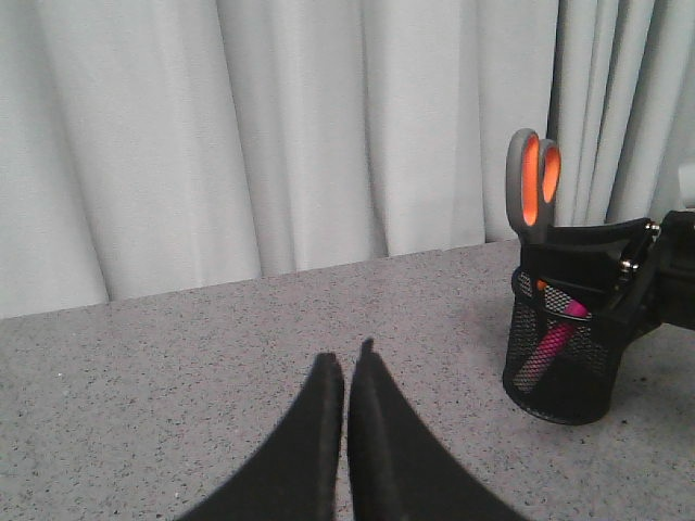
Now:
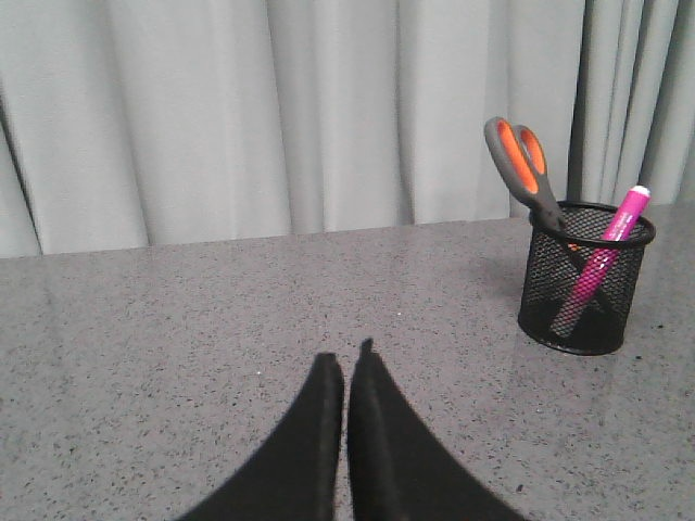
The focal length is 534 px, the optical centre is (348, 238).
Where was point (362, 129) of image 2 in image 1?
[330, 166]
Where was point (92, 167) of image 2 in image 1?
[39, 227]
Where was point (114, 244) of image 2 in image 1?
[70, 303]
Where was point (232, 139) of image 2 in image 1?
[192, 188]
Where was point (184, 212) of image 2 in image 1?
[144, 260]
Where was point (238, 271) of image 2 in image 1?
[206, 331]
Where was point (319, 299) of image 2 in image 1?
[294, 363]
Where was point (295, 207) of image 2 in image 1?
[264, 247]
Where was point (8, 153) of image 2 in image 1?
out of view
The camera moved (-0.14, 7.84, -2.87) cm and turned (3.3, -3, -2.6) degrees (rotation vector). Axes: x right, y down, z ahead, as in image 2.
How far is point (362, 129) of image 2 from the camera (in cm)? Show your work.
In image 1: (330, 166)
Lens distortion: small
Without the rotation = (330, 166) rotated by (-3.3, 3, 2.6) degrees = (361, 197)
Parallax in y = 197 - 129 = 68 px
Pixels from centre = 197 - 238 = -41 px
Depth = (focal length * move down - pixels from centre * move ahead) / parallax = (534 * 7.84 - (-41) * (-2.87)) / 68 = (4186.56 - 117.67) / 68 = 4068.89 / 68 = 59.8 cm
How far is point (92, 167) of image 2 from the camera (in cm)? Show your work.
In image 1: (39, 227)
Lens distortion: small
Without the rotation = (39, 227) rotated by (-3.3, 3, 2.6) degrees = (75, 245)
Parallax in y = 245 - 167 = 78 px
Pixels from centre = 245 - 238 = 7 px
Depth = (focal length * move down - pixels from centre * move ahead) / parallax = (534 * 7.84 - 7 * (-2.87)) / 78 = (4186.56 - (-20.09)) / 78 = 4206.65 / 78 = 53.9 cm
